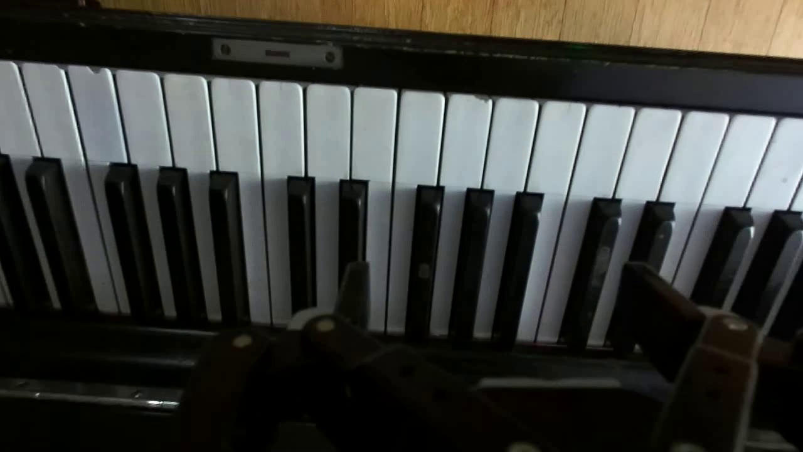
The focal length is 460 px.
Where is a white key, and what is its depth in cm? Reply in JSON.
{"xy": [609, 120], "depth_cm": 22.7}
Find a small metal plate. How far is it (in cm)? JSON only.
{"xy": [319, 55], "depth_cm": 23.8}
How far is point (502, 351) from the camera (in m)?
0.267
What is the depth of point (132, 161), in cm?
24.3
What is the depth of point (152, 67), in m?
0.243
